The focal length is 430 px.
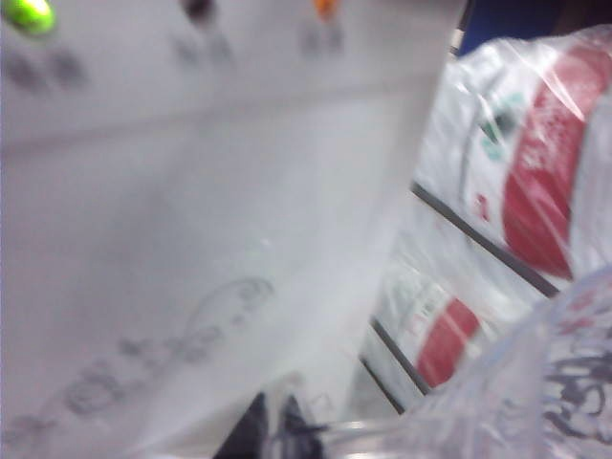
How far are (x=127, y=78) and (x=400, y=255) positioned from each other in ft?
1.450

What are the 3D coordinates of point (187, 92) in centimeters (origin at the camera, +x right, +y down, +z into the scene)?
(-2.1, -2.3, 7.1)

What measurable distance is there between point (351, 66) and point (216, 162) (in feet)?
0.105

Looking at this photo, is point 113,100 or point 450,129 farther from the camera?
point 450,129

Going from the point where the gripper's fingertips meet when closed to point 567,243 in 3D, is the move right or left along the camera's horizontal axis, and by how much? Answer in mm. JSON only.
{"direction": "right", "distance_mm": 184}

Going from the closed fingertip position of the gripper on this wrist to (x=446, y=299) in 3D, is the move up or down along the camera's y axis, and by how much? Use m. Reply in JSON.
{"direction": "down", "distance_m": 0.033}

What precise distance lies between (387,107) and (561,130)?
0.863 ft

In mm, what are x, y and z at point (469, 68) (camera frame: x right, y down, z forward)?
(143, -150, 404)

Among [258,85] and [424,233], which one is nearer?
[258,85]

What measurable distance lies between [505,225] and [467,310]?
0.121 meters

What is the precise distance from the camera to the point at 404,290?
0.502 metres

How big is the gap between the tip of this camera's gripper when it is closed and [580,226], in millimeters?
277

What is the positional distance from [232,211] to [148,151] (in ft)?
0.076

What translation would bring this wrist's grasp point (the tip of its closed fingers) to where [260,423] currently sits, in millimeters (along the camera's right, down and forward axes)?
(-1, 0, -9)

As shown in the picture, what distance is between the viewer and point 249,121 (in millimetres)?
81

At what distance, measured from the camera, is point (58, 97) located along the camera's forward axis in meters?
0.061

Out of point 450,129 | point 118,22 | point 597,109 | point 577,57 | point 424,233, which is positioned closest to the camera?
point 118,22

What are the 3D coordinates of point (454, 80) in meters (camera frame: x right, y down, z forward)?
(0.130, -0.139, 0.404)

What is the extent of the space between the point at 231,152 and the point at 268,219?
0.021 metres

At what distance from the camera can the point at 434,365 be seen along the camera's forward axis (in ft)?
1.553

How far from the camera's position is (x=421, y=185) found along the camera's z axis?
1.369 ft

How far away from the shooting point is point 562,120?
0.305 metres

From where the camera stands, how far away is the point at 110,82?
64 mm

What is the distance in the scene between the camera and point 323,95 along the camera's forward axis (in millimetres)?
85

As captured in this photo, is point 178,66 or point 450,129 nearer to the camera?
point 178,66

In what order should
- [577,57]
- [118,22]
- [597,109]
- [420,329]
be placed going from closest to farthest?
1. [118,22]
2. [597,109]
3. [577,57]
4. [420,329]

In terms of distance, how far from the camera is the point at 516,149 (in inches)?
13.09
